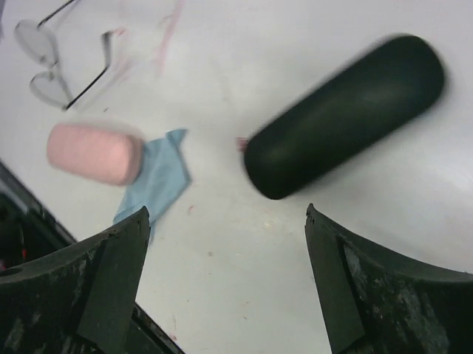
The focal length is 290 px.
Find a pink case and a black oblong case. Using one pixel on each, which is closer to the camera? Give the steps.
Pink case: at (102, 155), depth: about 32.7 cm
Black oblong case: at (395, 82), depth: about 19.0 cm
Compare the depths: 19.0 < 32.7
Closer to the camera: black oblong case
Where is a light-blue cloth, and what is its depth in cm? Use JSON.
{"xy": [163, 178], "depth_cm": 31.8}
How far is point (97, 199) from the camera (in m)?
0.385
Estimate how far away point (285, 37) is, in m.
0.261
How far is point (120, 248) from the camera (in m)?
0.112
